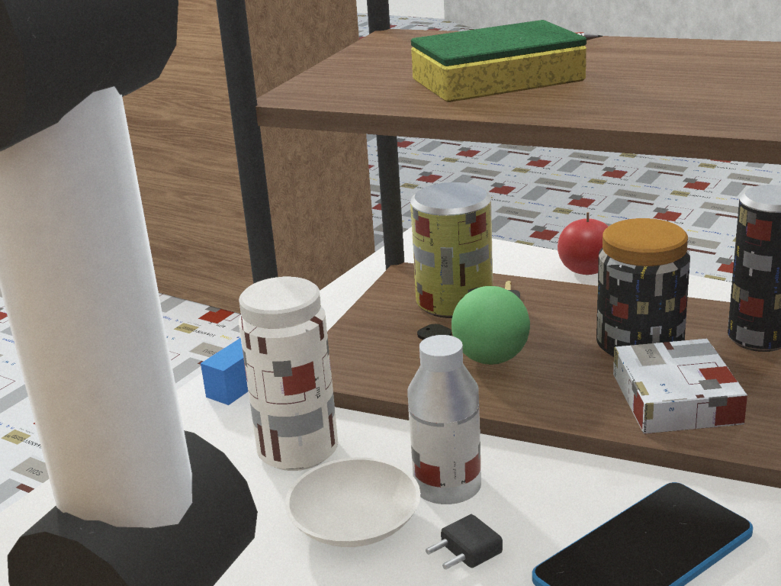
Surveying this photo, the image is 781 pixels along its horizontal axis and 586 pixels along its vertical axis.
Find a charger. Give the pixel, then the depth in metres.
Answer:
(468, 542), 0.711 metres

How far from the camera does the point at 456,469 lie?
29.93 inches

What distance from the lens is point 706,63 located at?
0.831m

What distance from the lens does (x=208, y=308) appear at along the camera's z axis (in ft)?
9.701

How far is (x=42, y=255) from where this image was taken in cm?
39.0

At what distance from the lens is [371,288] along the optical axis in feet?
3.498

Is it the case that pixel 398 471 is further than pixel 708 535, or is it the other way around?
pixel 398 471

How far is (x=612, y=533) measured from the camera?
72.0 cm

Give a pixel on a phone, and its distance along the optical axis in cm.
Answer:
(650, 543), 70.9 cm

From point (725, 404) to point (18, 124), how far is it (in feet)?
1.986

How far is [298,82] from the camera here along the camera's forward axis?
85.7 cm

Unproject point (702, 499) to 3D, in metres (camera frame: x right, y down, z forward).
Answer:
(0.218, 0.144, 0.747)

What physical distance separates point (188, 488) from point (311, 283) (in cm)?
34.2

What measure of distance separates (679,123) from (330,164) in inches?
87.22

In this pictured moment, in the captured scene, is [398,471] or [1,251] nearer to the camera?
[1,251]

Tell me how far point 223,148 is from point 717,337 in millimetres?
1935

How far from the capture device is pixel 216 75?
8.540 feet

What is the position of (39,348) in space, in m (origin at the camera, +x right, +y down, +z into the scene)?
(-0.134, 0.021, 0.409)
